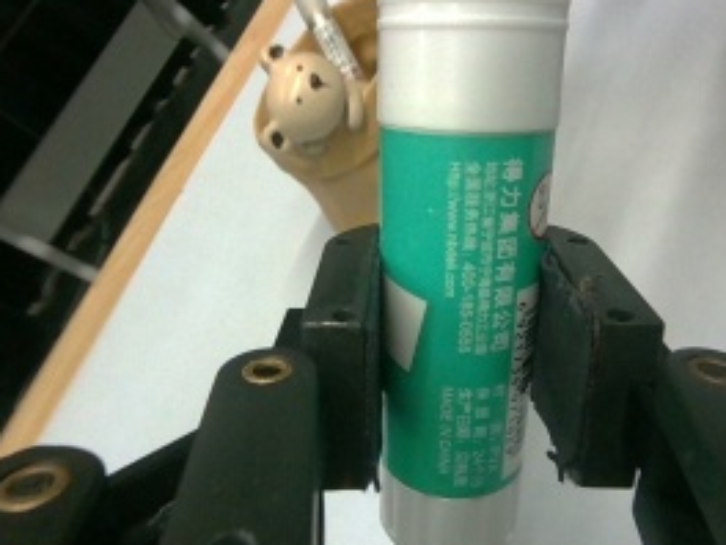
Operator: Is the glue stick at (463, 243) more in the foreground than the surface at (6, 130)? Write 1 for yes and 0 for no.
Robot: 1
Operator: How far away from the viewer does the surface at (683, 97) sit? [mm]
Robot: 212 millimetres or so.
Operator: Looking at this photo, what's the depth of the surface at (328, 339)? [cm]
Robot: That's 7.6 centimetres.
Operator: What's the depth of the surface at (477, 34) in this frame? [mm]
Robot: It's 77 millimetres away.
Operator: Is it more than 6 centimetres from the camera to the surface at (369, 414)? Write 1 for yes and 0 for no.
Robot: 1
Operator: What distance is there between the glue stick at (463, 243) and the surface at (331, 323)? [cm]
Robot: It comes to 2.2 centimetres.
